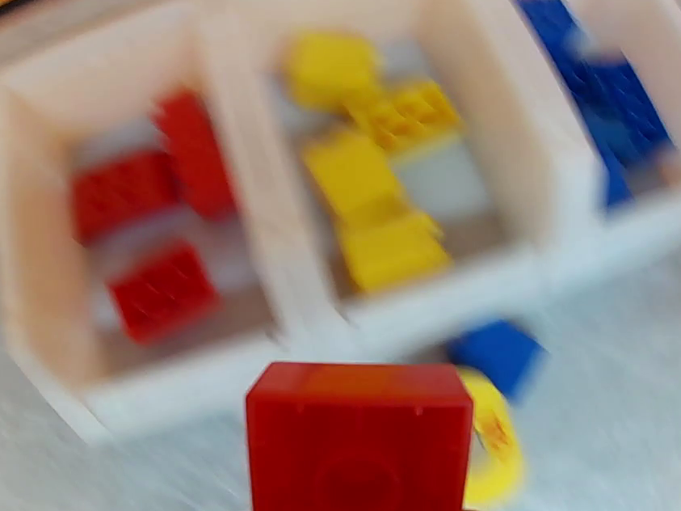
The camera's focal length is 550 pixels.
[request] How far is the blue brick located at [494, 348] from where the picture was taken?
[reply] About 24.9 centimeters from the camera.
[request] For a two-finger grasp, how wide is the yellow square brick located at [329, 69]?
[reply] Looks like 4.7 centimeters.
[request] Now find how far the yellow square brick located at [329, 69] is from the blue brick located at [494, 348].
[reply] ~15.9 centimeters
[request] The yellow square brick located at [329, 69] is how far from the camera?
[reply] Somewhere near 26.1 centimeters.
